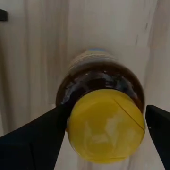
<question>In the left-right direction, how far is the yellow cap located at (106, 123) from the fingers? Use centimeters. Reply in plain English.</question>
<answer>Estimate: 0.4cm to the left.</answer>
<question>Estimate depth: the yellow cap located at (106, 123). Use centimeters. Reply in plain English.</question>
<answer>I'd estimate 8.6cm.</answer>
